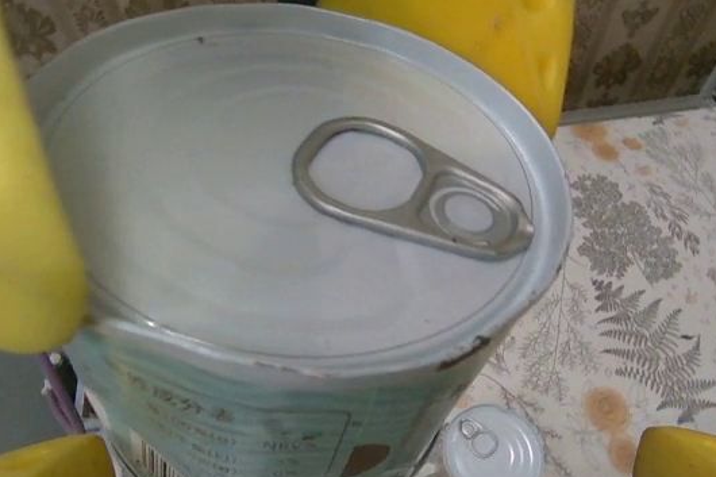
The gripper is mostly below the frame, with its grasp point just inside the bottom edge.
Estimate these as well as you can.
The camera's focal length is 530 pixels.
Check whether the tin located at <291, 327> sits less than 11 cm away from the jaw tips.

Yes

